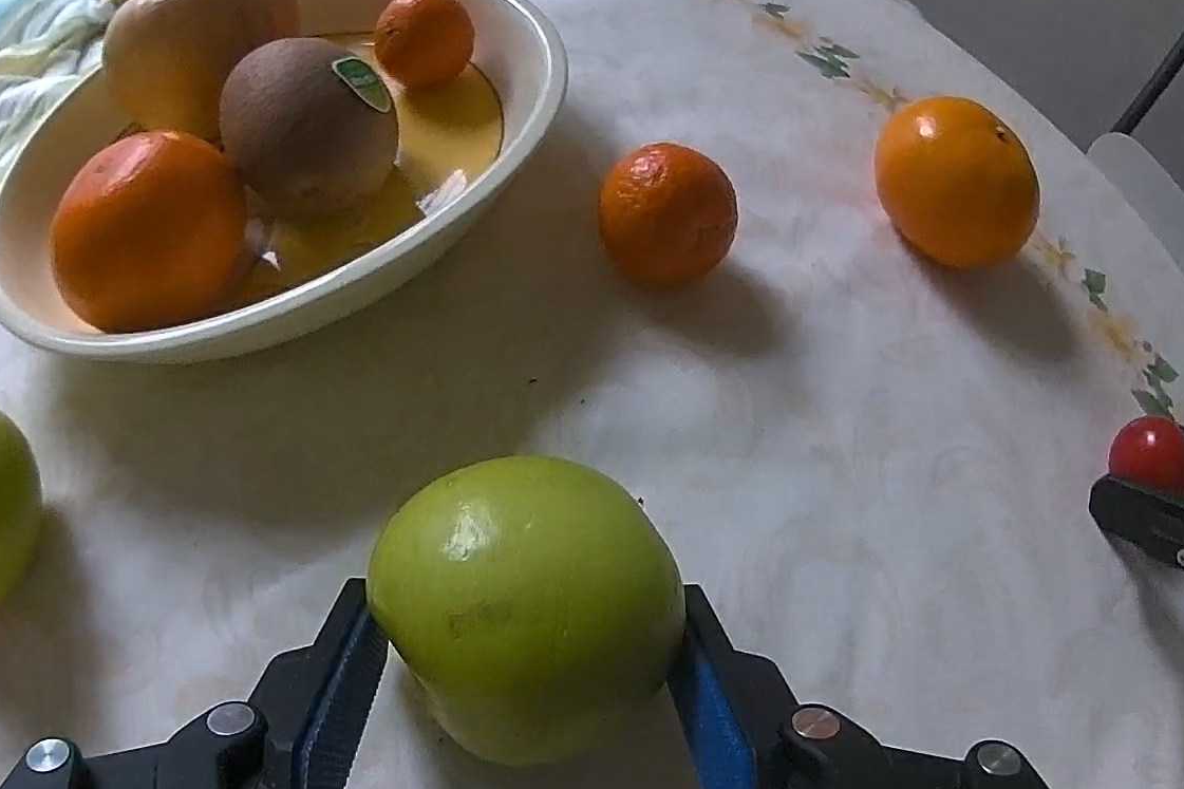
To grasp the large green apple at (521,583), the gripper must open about 4 centimetres.
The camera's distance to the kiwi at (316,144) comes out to 15 centimetres.
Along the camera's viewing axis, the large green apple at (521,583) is 9 centimetres out.
